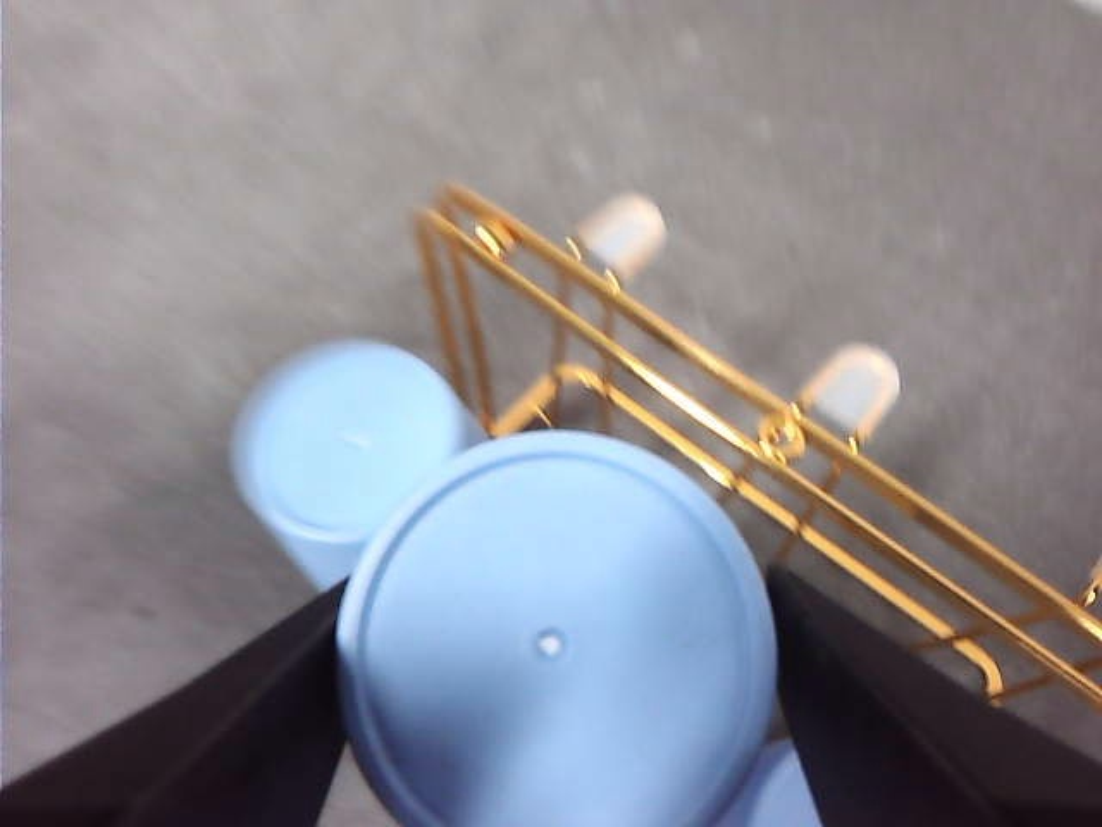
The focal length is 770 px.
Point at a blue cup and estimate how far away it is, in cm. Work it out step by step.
Pixel: (353, 421)
Edges: (261, 523), (421, 361)
Size in the image = sqrt((421 - 261)^2 + (523 - 361)^2) = 228 px
Actual size: about 5.8 cm
Depth = focal length * actual size / size in the image = 770 * 5.8 / 228 = 19.6 cm
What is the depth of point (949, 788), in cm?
7.2
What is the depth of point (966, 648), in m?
0.31
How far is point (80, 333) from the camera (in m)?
0.40
